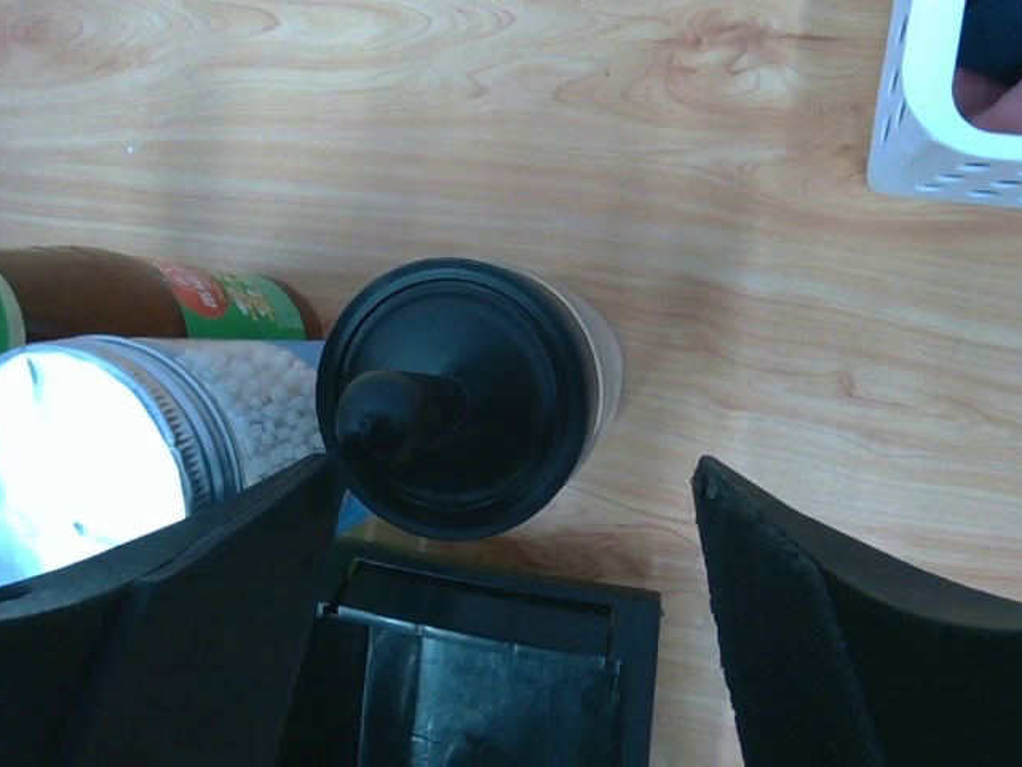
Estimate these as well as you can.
**Does the black domed cap at 455,371 measure less than 8.6 centimeters from side to side?**
Yes.

